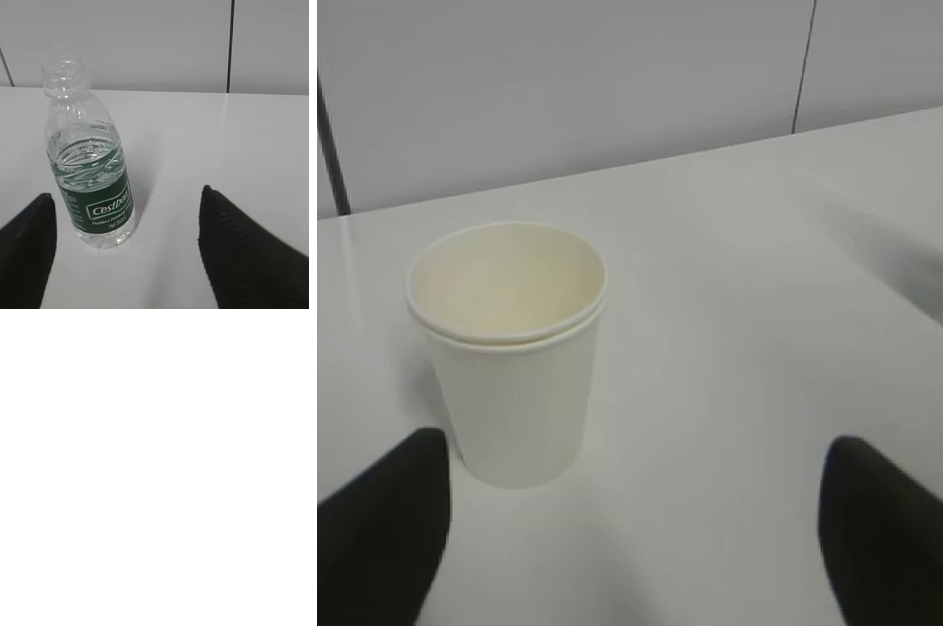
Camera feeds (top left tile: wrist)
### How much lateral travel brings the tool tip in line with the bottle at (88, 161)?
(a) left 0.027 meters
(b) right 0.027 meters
a

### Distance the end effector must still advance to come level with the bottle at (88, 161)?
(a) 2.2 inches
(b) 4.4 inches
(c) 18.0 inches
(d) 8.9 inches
b

